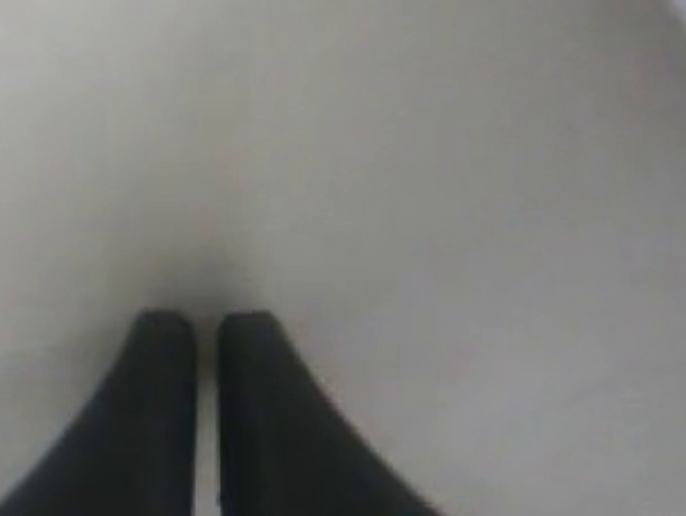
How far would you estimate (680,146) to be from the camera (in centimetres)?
13.5

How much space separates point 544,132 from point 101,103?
1.97 inches

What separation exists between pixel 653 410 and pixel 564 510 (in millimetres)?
18

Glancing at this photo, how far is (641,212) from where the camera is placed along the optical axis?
0.453 ft

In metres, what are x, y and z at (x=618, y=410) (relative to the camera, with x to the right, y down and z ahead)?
(0.035, 0.020, 0.154)

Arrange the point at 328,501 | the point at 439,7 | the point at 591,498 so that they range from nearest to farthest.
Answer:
the point at 328,501, the point at 439,7, the point at 591,498

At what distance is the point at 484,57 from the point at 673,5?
22mm

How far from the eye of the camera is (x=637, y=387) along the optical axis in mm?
153

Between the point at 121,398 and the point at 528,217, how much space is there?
0.054 metres

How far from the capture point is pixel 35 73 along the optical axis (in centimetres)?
10.2

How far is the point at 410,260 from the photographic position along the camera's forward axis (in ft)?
0.424

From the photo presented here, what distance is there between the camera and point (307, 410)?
0.103m

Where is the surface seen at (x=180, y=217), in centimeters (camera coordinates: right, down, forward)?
(-1.7, -0.4, 11.6)

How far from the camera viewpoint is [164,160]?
0.112m

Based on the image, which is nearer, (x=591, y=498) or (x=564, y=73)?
(x=564, y=73)

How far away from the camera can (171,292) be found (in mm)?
120

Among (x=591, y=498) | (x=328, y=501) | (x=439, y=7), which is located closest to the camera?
(x=328, y=501)

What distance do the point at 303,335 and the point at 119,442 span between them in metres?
0.038

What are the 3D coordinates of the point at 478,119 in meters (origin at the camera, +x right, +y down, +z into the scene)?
(0.015, -0.015, 0.123)

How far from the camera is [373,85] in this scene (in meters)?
0.116

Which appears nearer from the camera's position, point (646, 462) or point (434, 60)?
point (434, 60)

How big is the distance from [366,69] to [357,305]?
29mm

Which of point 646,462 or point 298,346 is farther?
point 646,462
